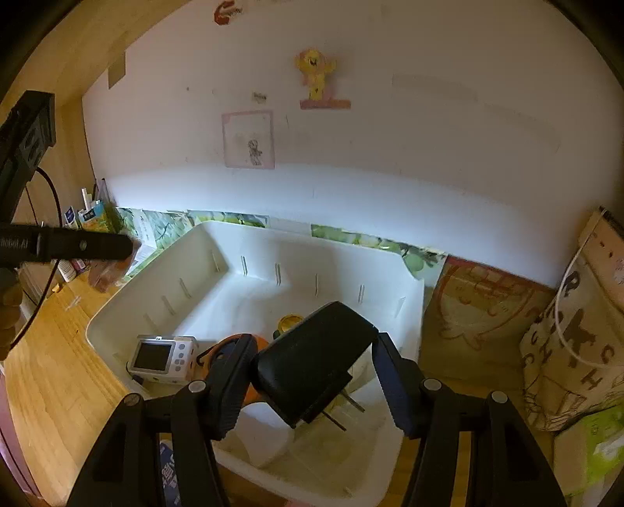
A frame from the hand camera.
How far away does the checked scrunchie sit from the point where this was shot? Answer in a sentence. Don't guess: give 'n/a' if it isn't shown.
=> n/a
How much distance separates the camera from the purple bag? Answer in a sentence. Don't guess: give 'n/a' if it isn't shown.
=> n/a
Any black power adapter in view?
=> Yes
